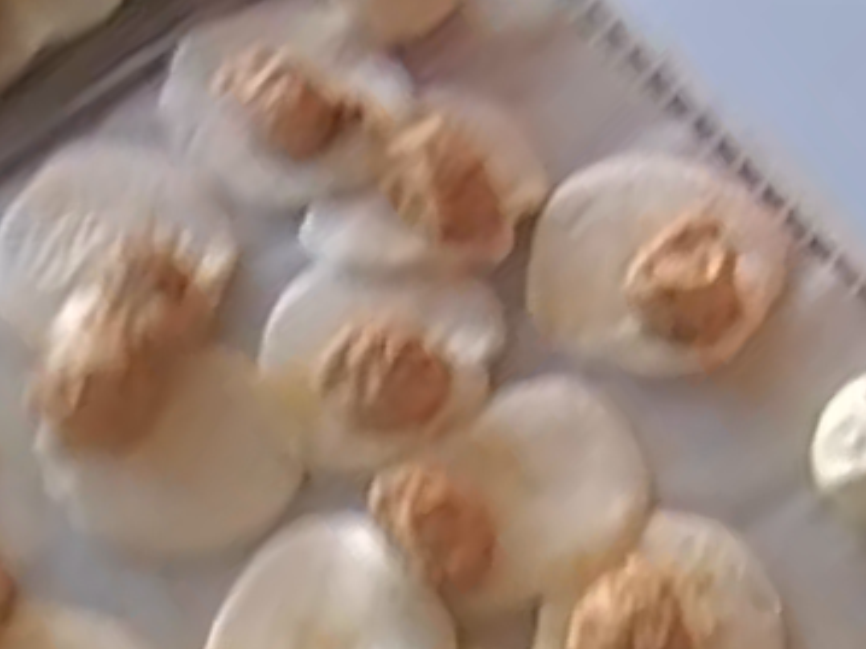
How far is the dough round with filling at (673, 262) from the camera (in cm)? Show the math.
Edges: (528, 261), (789, 259)
Real span ≈ 9.9 cm
Span in the image = √((789 − 528)² + (261 − 259)²) = 261 px
Focal length ≈ 1580 px
Depth = focal length × real span / span in the image = 1580 × 9.9 / 261 = 59.9 cm
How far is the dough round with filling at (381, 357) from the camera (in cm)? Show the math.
Edges: (258, 352), (501, 352)
Real span ≈ 8.9 cm
Span in the image = 501 − 258 = 243 px
Depth = focal length × real span / span in the image = 1580 × 8.9 / 243 = 57.9 cm
